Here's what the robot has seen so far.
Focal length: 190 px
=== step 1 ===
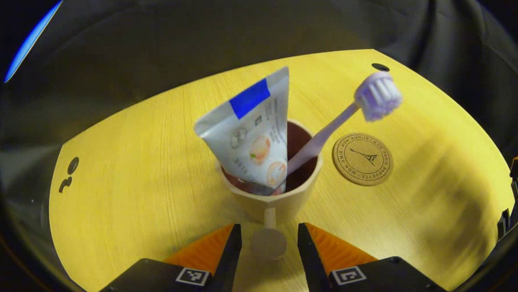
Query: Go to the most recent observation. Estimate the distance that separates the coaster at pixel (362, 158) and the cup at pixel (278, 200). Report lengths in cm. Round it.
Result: It's about 17 cm.
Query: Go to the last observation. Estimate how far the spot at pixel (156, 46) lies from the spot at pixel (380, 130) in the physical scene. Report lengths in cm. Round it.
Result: Close to 44 cm.
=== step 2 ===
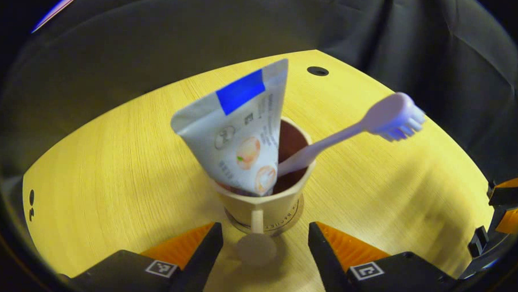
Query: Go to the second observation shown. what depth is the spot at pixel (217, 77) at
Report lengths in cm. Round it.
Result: Approximately 36 cm.
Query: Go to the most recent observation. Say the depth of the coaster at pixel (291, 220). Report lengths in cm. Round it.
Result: I'd say 18 cm.
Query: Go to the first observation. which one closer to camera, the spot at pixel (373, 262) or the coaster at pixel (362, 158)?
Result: The spot at pixel (373, 262) sits closer.
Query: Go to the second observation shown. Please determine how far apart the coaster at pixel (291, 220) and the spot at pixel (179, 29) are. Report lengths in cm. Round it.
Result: About 39 cm apart.
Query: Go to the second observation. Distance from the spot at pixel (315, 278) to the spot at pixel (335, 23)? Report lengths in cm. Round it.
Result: Straight line: 68 cm.
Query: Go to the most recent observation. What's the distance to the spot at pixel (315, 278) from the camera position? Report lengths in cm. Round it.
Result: 13 cm.
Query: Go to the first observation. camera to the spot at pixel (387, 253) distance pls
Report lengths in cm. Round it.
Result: About 13 cm from the camera.
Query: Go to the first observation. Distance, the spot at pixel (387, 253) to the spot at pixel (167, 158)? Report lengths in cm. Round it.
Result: roughly 32 cm
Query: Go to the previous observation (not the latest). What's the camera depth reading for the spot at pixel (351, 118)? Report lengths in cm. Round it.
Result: 27 cm, roughly.
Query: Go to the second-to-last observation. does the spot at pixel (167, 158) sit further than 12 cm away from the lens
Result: yep
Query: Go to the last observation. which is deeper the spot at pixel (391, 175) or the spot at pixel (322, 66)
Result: The spot at pixel (322, 66) is further.
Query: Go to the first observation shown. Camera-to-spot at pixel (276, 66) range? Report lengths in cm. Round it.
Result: That's 40 cm.
